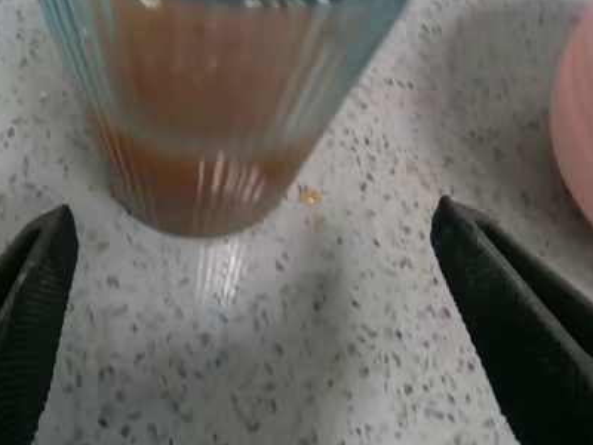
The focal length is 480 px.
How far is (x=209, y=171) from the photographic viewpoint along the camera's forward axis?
114 millimetres

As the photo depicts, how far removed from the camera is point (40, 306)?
0.090 m

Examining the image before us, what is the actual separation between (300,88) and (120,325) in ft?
0.317

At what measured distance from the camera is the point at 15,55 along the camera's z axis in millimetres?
178

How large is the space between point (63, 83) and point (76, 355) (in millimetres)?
106

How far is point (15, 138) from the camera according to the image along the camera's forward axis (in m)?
0.163

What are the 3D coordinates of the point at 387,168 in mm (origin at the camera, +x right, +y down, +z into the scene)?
(34, -21, 194)

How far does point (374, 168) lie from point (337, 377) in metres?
0.081

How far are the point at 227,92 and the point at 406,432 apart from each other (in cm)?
12.1

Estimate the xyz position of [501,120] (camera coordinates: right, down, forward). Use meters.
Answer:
(0.084, -0.042, 0.217)

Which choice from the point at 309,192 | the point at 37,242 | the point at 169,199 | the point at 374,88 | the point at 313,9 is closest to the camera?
the point at 313,9

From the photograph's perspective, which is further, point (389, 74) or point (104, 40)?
point (389, 74)

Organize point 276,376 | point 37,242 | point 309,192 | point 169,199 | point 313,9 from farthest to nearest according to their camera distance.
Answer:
1. point 309,192
2. point 276,376
3. point 169,199
4. point 37,242
5. point 313,9

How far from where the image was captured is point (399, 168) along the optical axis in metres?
0.195

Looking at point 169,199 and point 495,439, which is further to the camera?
point 495,439

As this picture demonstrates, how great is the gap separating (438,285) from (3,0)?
20.9 centimetres

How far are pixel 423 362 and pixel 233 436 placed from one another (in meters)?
0.067

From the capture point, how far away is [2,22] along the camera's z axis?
0.183 m

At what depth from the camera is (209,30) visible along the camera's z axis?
72 millimetres

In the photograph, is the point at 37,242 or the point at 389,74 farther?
the point at 389,74

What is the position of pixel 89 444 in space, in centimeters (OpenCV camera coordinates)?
(-6.0, 6.5, 12.9)

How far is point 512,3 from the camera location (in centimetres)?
24.9

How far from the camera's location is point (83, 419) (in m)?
0.131
